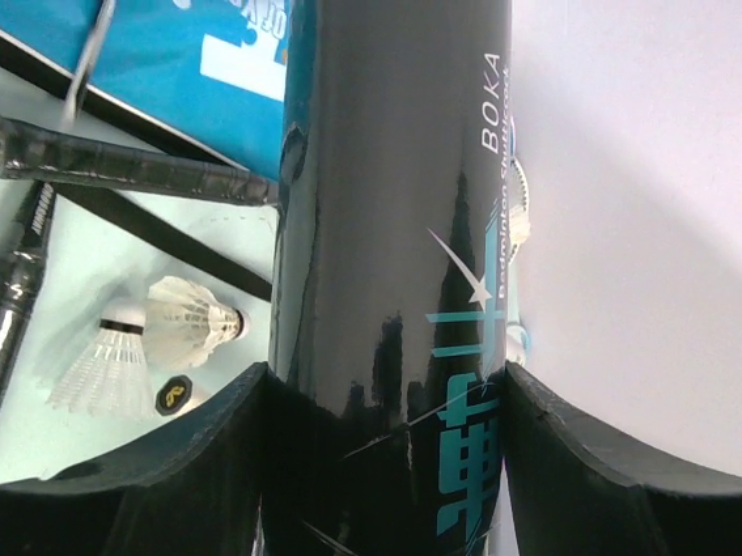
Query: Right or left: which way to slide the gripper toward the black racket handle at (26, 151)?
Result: left
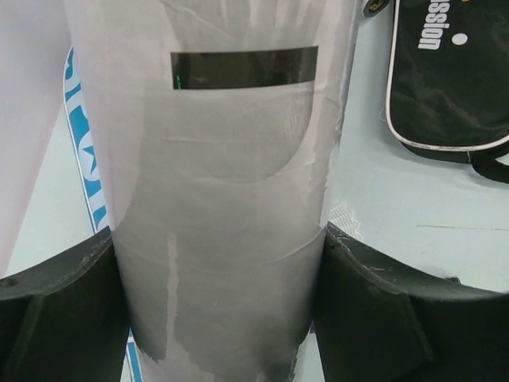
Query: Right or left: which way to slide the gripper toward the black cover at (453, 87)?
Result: right
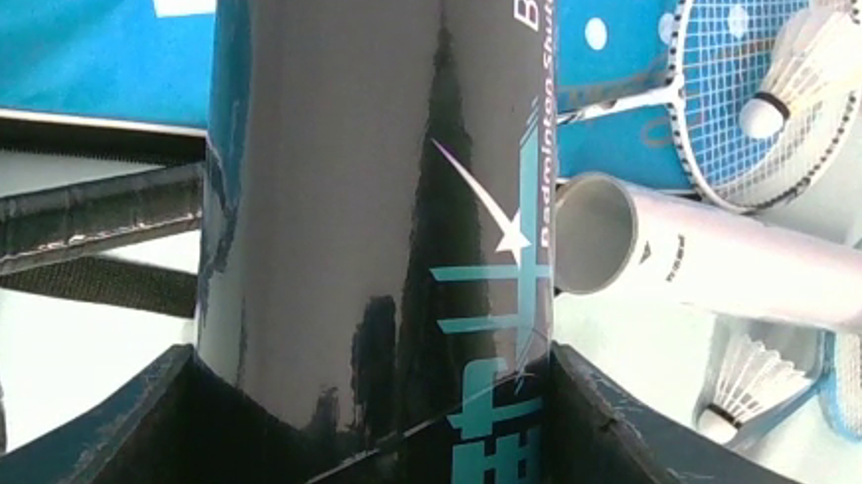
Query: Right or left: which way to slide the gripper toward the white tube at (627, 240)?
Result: right
